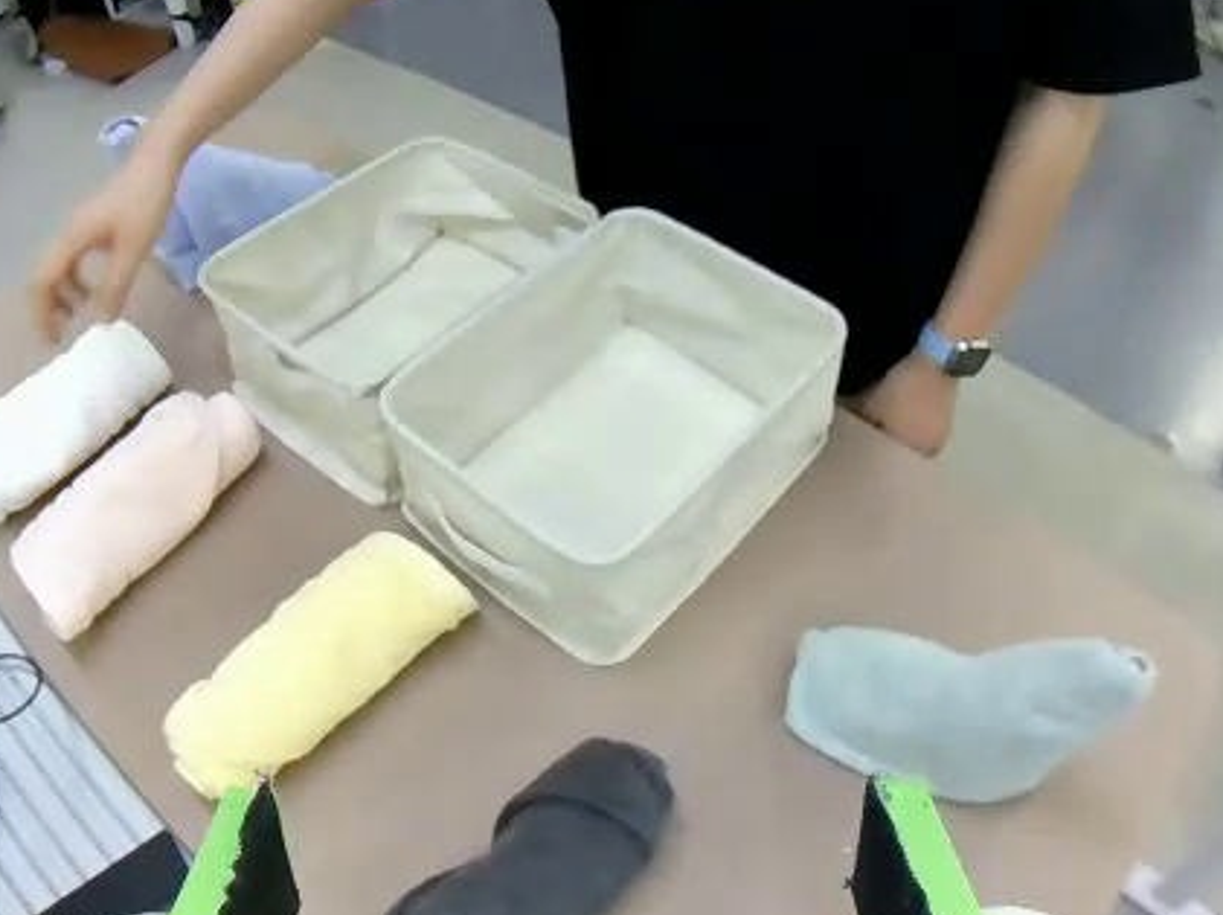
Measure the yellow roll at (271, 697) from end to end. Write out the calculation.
Real span ≈ 22.4 cm
Endpoints: (182, 775), (433, 559)
Span in the image = √((433 − 182)² + (775 − 559)²) = 331 px
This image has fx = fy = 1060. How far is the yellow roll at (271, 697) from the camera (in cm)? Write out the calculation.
Depth = focal length × real span / span in the image = 1060 × 22.4 / 331 = 71.7 cm
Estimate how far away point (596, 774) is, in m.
0.614
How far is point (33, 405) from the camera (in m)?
0.825
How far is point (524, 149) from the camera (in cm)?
254.0
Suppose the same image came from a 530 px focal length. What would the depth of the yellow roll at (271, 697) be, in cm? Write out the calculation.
Depth = focal length × real span / span in the image = 530 × 22.4 / 331 = 35.9 cm
